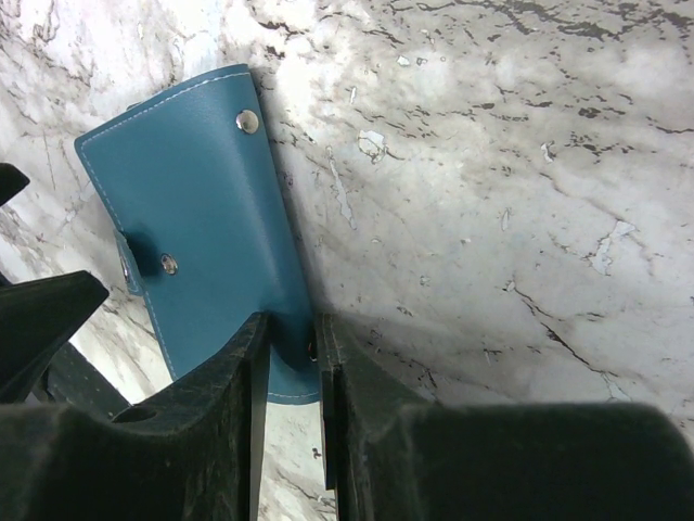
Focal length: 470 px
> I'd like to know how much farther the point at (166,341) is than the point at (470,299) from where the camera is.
Around 62mm deeper.
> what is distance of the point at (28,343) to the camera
It's roughly 149mm from the lens.
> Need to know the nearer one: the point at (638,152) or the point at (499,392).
The point at (638,152) is nearer the lens.
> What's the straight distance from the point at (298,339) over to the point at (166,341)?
Just about 68mm.
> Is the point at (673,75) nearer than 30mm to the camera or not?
no
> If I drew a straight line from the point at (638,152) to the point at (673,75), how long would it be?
About 13mm.
